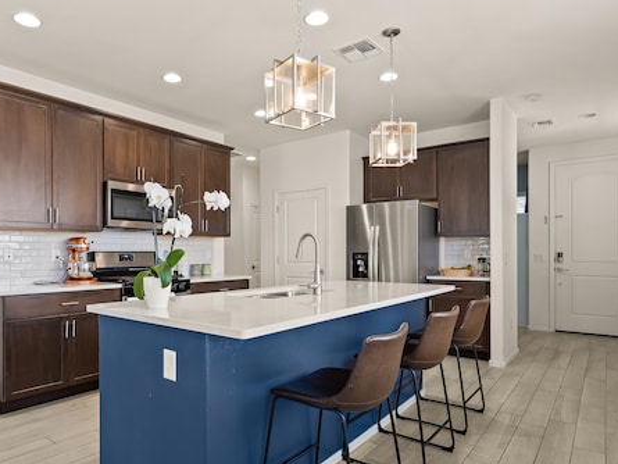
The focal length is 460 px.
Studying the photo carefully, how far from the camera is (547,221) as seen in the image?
6.89 metres

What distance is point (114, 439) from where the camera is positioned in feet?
6.71

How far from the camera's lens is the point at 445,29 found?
3.32 m

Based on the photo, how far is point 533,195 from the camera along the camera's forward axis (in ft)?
23.0

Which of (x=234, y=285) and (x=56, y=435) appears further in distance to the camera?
(x=234, y=285)

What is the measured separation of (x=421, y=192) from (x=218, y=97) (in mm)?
2702

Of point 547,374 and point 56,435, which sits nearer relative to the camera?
point 56,435

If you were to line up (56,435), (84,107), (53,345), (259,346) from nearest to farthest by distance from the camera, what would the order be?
1. (259,346)
2. (56,435)
3. (53,345)
4. (84,107)

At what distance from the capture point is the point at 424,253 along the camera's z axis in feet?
17.6

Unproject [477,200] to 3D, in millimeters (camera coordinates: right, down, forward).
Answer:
(1897, -349, 5425)

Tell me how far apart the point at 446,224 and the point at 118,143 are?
12.3 feet

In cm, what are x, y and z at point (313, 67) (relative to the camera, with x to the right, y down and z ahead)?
(1, -78, 221)

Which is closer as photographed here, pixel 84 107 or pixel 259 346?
pixel 259 346

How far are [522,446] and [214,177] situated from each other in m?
3.89

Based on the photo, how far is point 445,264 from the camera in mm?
5990

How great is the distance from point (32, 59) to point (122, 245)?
1.83 meters

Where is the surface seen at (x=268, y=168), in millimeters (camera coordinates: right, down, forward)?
(-607, -922, 6692)

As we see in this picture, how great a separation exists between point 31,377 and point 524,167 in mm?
7520

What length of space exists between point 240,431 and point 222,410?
157 millimetres

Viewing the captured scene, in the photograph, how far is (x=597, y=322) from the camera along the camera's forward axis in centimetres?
654

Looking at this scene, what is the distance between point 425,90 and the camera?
4.53 metres

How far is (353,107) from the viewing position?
4978 mm

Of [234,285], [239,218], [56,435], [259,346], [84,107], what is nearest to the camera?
[259,346]
